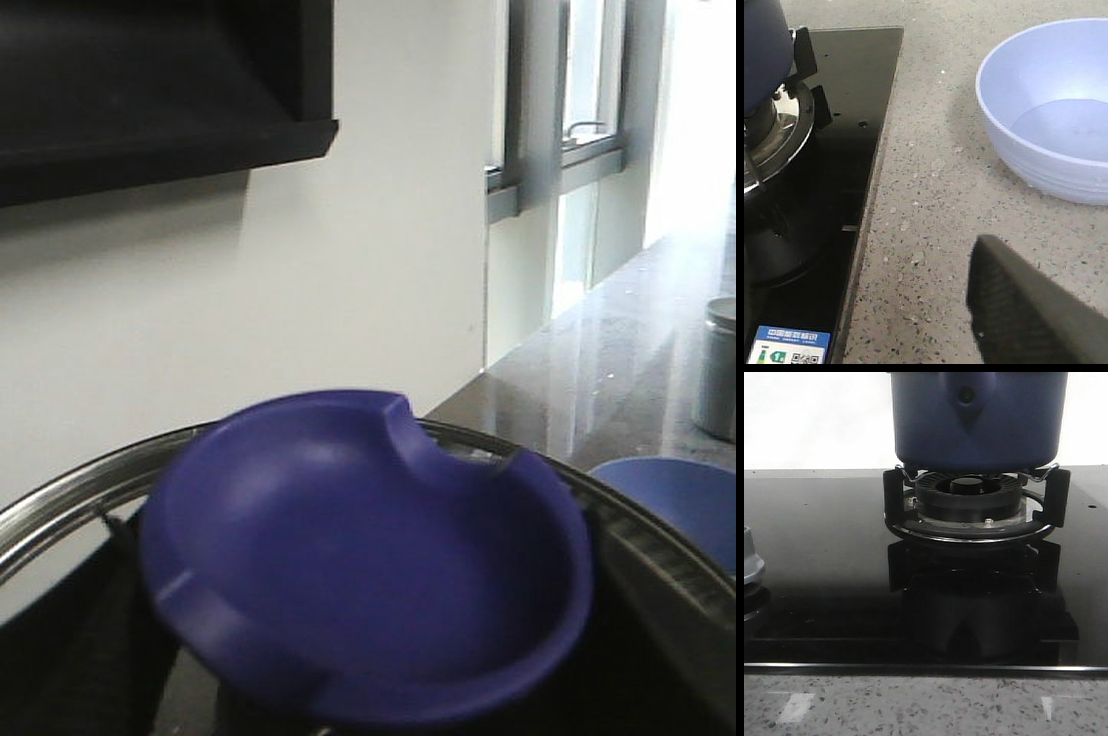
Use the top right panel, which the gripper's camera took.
**Question:** Relative to the gripper, how far over to the left or right is the pale blue bowl at pixel (1077, 110)?
Options: 17.3 cm to the right | 17.3 cm to the left
**Answer:** 17.3 cm to the right

**Question:** What distance along the pointing axis separates the jaws from the pale blue bowl at pixel (1077, 110)?
Options: 12.0 cm | 26.2 cm
**Answer:** 26.2 cm

